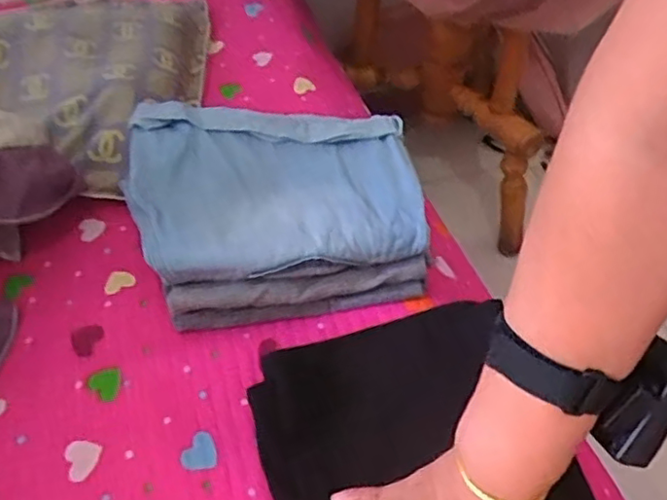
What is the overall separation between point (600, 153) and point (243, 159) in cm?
41.0

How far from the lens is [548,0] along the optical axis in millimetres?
912

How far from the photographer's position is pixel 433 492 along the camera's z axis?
417 millimetres

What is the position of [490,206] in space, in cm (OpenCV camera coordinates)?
(32.4, -8.9, 131.1)

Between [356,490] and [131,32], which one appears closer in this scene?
[356,490]

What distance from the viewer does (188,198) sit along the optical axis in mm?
575

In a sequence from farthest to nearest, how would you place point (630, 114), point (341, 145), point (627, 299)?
point (341, 145), point (627, 299), point (630, 114)

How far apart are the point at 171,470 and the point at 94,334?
6.45 inches

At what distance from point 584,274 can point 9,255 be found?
566mm

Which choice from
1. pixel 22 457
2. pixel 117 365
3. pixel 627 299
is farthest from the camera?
pixel 117 365

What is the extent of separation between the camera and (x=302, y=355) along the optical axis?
52.0 centimetres

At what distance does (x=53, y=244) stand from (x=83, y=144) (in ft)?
0.403

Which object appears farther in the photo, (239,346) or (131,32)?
(131,32)

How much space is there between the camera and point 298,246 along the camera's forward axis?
0.559 metres

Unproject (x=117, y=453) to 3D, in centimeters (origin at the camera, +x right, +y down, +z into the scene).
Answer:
(-17.2, 16.2, 50.4)

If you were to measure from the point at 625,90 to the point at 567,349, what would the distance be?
5.06 inches

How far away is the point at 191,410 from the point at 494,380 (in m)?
0.288

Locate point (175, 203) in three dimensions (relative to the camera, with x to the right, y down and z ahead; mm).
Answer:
(-142, -41, 569)

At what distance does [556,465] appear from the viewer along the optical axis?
0.345 metres

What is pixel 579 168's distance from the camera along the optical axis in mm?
284

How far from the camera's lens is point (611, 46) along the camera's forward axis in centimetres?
26.8

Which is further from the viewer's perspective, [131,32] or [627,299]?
[131,32]

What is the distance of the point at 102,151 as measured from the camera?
71.7 centimetres
